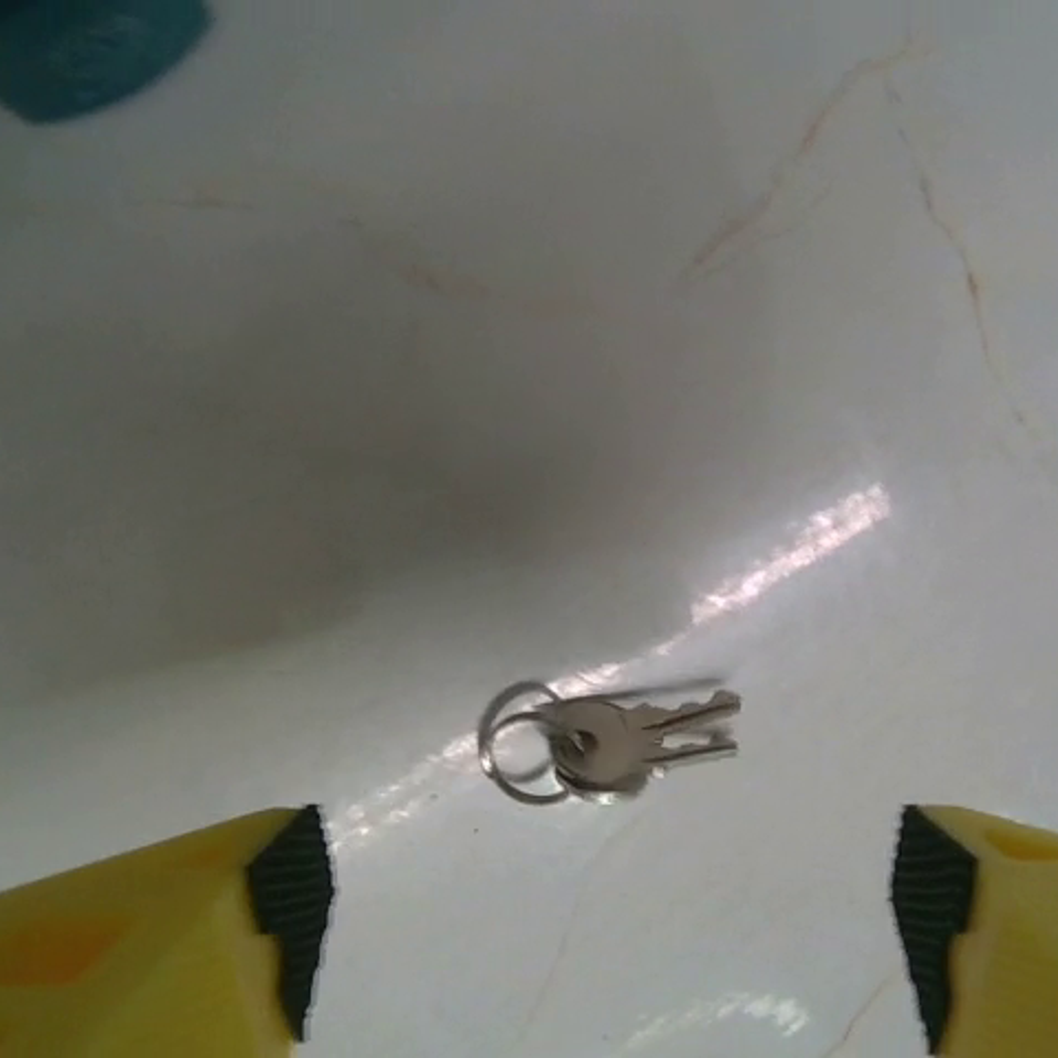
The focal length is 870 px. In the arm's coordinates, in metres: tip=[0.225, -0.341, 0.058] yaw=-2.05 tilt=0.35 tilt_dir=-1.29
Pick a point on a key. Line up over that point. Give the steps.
Key: at (627, 739)
Spot straight below the gripper: (542, 710)
Offset right in the picture ~ 0.014 m
Offset up in the picture ~ -0.006 m
Picture right, in the arm's axes = (cos(yaw), sin(yaw)) = (cos(-2.05), sin(-2.05)) = (-0.461, -0.887)
Picture up, in the arm's axes = (-sin(yaw), cos(yaw)) = (0.887, -0.461)
Move = offset right * picture right + offset up * picture up = 0.014 * (-0.461, -0.887) + (-0.006) * (0.887, -0.461) = (-0.012, -0.010) m
Goal = tip + move = (0.225, -0.341) + (-0.012, -0.010) = (0.213, -0.351) m
Distance to move = sqrt((-0.012)**2 + (-0.010)**2) = 0.016 m
Lined up to begin with (within 0.02 m)? 0.016 < 0.02, so yes
